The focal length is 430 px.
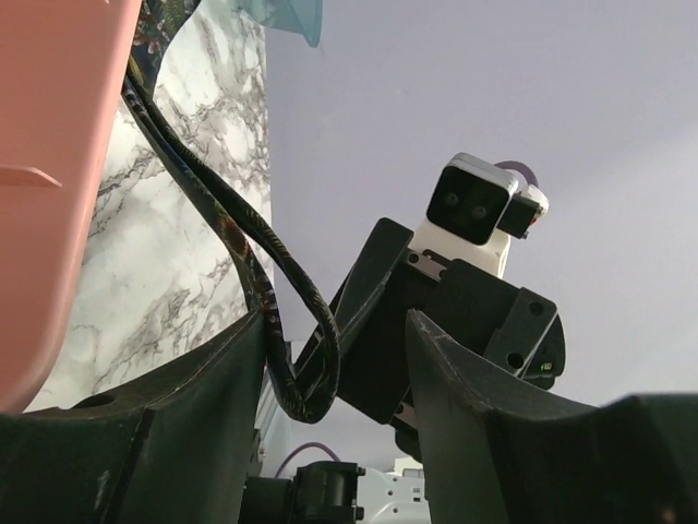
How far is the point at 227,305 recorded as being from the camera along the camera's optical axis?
46.6 centimetres

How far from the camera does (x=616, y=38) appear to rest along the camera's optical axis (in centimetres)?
58.7

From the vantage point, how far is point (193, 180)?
148 mm

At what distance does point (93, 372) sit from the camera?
0.802 feet

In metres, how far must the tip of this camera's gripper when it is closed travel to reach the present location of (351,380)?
0.093

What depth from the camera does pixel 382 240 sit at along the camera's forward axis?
0.230 m

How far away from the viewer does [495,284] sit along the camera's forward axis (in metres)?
0.228

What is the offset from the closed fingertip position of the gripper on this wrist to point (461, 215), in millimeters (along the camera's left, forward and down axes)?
(-71, 101, -49)

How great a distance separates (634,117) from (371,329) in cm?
60.7

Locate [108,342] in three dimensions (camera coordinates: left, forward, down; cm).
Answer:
(14.8, 25.8, 4.6)

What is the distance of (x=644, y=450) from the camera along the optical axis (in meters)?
0.034

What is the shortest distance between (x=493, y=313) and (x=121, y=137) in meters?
0.244

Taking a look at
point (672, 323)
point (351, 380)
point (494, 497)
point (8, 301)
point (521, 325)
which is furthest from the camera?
point (672, 323)

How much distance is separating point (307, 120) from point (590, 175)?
0.441 m

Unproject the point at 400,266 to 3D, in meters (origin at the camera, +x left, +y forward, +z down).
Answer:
(-0.027, 0.235, 0.000)

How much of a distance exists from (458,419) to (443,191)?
190mm

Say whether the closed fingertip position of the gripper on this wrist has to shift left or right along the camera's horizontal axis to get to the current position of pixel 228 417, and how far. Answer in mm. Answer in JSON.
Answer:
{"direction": "left", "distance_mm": 24}

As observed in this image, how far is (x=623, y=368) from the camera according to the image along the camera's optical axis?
2.439 ft

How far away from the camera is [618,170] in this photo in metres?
0.642

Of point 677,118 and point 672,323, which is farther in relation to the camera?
point 672,323

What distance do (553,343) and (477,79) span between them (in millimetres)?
467

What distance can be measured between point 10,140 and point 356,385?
17.9cm

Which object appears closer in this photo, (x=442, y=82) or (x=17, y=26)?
(x=17, y=26)

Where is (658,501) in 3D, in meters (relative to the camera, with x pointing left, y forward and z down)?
(-0.024, 0.033, 0.018)

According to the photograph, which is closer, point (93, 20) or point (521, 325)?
point (93, 20)

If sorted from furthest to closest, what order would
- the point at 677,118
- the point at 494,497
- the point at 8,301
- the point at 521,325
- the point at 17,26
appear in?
the point at 677,118
the point at 521,325
the point at 17,26
the point at 8,301
the point at 494,497

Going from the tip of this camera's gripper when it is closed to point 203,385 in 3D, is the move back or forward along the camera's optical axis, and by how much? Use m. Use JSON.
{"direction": "back", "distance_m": 0.060}
